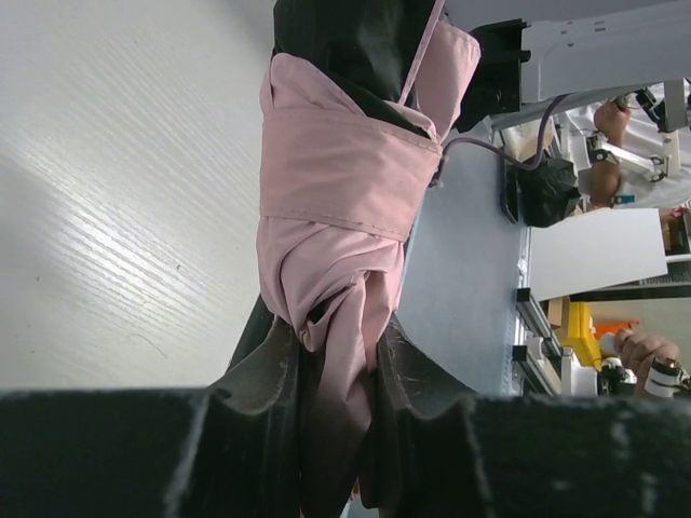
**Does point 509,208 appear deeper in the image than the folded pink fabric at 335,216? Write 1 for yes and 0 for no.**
1

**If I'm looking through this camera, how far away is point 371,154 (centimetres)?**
I'd say 10.7 cm.

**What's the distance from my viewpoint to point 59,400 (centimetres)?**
Point 59,400 sits about 3.5 cm away.

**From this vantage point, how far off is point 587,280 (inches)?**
It's 143.4 in away.

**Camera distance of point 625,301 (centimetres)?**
Roughly 392.7 cm.

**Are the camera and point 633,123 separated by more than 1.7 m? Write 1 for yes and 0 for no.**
0

